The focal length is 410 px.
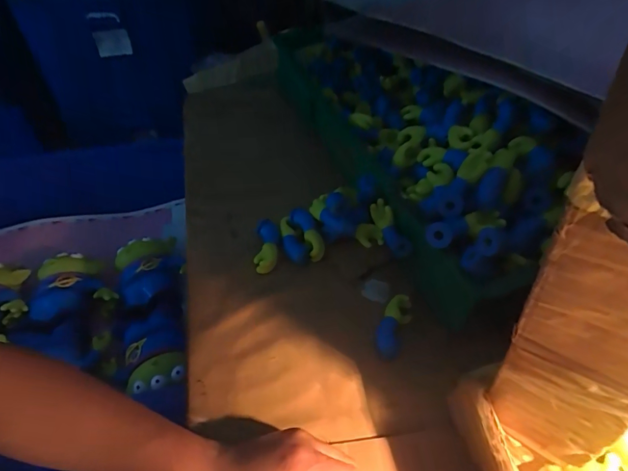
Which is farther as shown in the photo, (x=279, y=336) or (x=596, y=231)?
(x=279, y=336)

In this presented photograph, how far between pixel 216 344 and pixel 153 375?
0.17m

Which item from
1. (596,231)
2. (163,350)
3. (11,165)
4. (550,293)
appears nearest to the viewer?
(596,231)

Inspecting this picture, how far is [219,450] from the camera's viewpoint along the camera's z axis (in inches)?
11.66

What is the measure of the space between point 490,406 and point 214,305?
271 mm

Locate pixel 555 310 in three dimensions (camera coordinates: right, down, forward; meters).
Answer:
(0.108, 0.033, 0.184)

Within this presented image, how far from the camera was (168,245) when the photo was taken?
2.231 ft

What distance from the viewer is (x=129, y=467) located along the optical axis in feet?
0.96

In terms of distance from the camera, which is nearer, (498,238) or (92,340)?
(498,238)

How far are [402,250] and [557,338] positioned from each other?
0.24 meters

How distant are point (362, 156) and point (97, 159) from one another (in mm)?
591

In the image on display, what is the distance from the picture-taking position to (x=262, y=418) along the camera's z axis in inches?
13.57

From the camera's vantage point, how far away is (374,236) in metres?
0.46

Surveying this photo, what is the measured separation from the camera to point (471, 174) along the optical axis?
14.49 inches

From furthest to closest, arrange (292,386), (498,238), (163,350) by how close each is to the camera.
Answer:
(163,350) > (292,386) > (498,238)

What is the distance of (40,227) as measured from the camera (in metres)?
0.82

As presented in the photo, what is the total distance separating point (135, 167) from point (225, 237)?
0.42 m

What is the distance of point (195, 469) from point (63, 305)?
1.501 feet

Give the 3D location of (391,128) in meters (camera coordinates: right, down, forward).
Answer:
(0.098, -0.136, 0.518)

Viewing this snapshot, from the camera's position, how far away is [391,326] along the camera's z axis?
396 mm

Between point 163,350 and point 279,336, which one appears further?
point 163,350

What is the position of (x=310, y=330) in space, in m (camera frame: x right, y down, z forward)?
(-0.003, 0.093, 0.402)

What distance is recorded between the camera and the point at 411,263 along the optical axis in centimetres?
42.9
